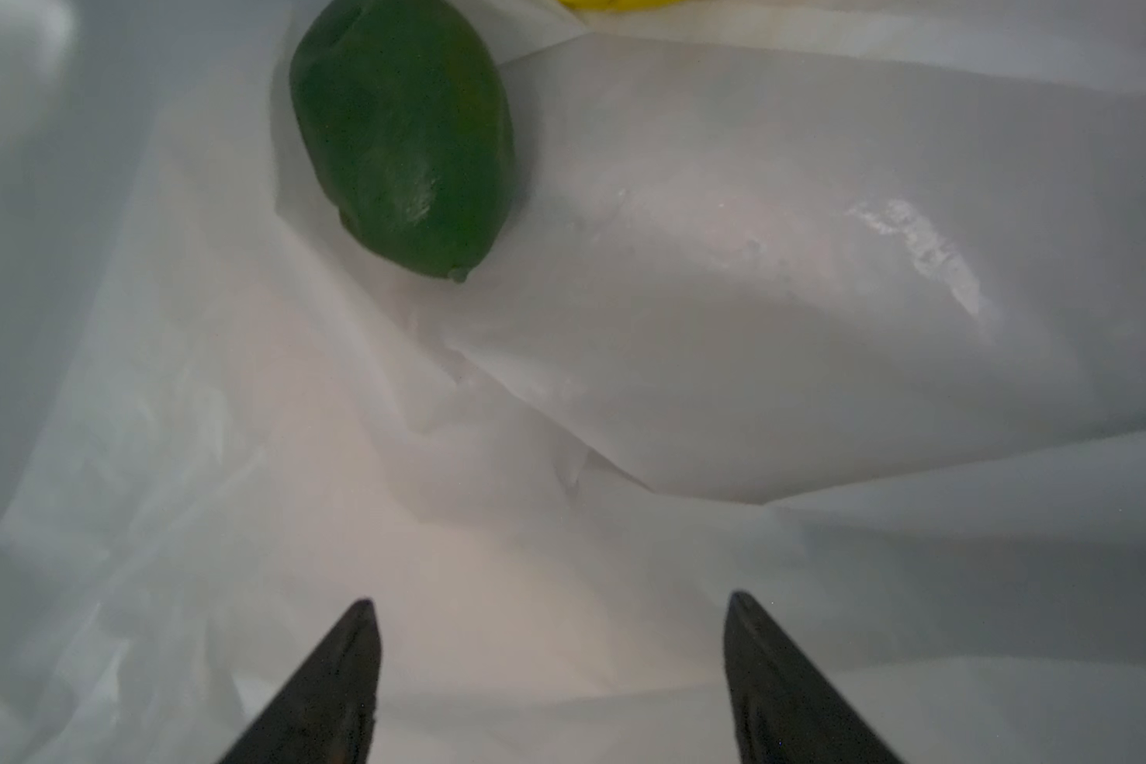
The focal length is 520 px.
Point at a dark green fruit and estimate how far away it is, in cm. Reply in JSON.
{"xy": [404, 128], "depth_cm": 14.2}
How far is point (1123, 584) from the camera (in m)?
0.125
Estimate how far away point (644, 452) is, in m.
0.167
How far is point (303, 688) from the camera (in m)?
0.072
